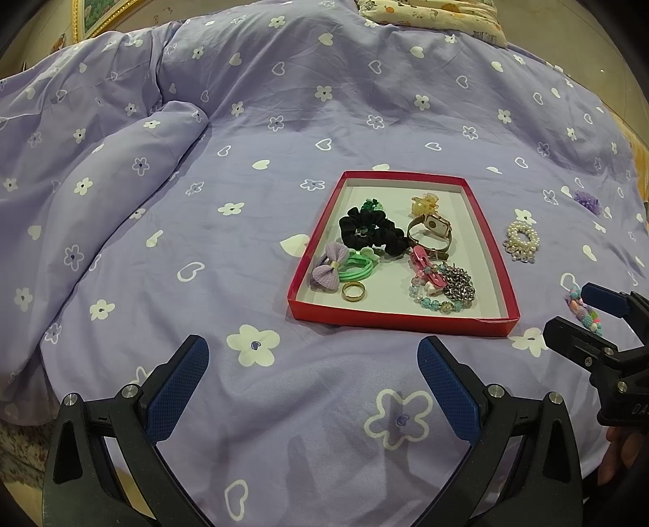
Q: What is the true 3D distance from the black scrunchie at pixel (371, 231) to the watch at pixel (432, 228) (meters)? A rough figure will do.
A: About 0.08 meters apart.
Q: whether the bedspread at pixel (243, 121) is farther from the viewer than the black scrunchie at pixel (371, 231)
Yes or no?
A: Yes.
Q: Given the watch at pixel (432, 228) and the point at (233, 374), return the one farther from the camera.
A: the watch at pixel (432, 228)
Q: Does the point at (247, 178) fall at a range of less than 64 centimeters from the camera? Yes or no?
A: Yes.
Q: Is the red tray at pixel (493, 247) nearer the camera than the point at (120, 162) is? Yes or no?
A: Yes.
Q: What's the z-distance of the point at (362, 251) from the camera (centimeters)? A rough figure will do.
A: It's 27 centimeters away.
